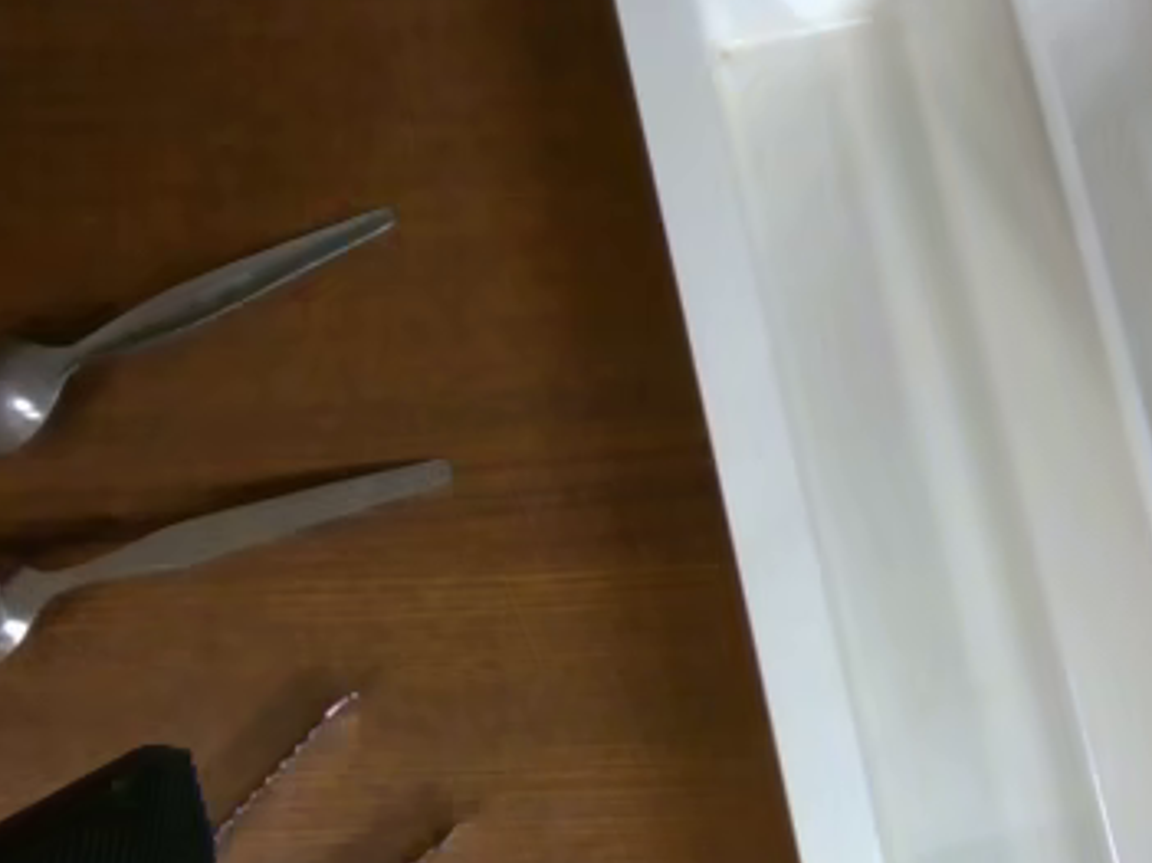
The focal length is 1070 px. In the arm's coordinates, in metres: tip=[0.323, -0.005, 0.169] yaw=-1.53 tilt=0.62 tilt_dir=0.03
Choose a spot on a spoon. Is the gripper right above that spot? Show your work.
Spoon: at (4, 388)
Going straight down, the gripper lands at: (708, 666)
Gap right in the image: about -0.179 m
Gap up in the image: about 0.067 m
Image right, in the arm's axes = (cos(yaw), sin(yaw)) = (cos(-1.53), sin(-1.53)) = (0.041, -0.999)
Image up, in the arm's axes = (-sin(yaw), cos(yaw)) = (0.999, 0.041)
Move = gap right * image right + gap up * image up = -0.179 * (0.041, -0.999) + 0.067 * (0.999, 0.041) = (0.060, 0.182) m
Goal = tip + move = (0.323, -0.005) + (0.060, 0.182) = (0.383, 0.177) m
Length of the move = sqrt(0.060^2 + 0.182^2) = 0.192 m
Lined up (within 0.02 m)? 0.192 >= 0.02, so no
